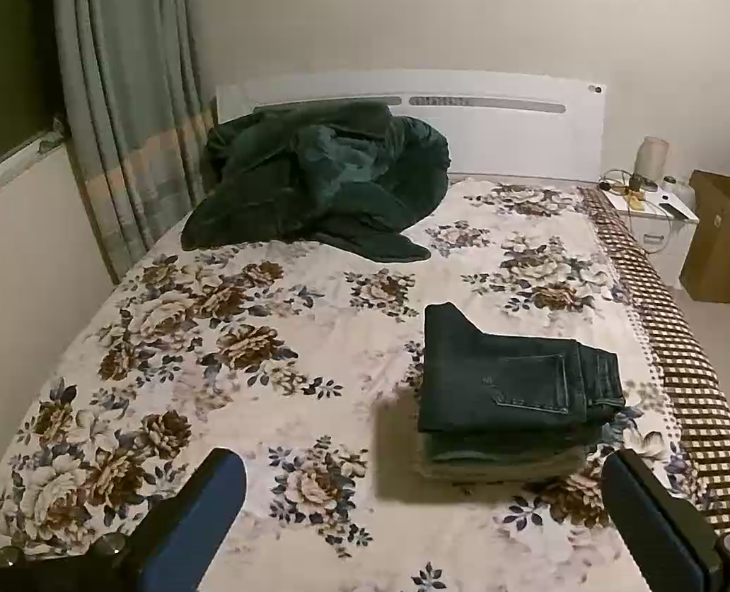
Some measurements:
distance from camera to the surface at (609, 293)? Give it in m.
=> Estimated at 1.077 m.
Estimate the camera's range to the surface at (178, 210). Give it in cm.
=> Roughly 183.7 cm from the viewpoint.
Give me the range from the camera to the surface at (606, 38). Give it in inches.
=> 57.6 in.
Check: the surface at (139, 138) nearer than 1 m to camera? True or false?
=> false
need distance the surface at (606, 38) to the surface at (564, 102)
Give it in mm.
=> Roughly 390 mm.
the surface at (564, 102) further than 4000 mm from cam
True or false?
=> false
